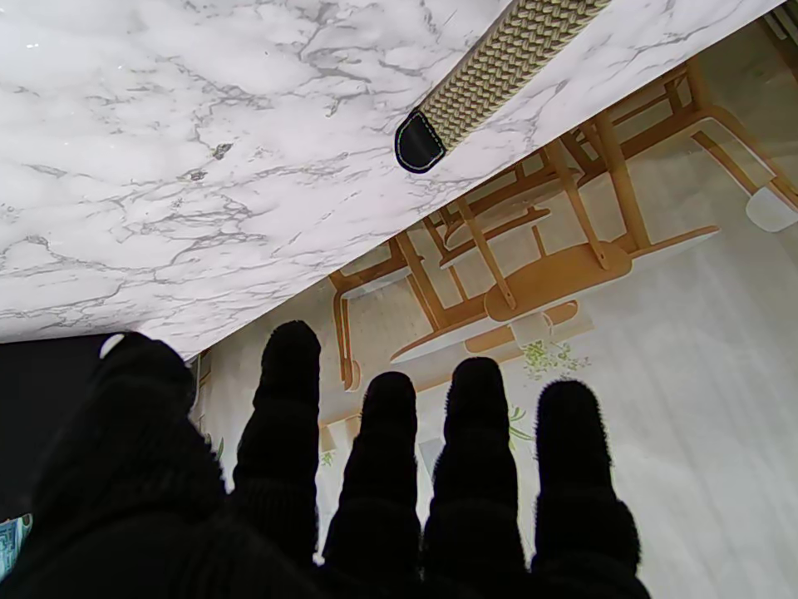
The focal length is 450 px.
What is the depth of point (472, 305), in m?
0.620
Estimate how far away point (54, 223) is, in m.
0.251
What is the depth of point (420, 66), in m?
0.236
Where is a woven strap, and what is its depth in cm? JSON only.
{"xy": [515, 61], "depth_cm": 22.8}
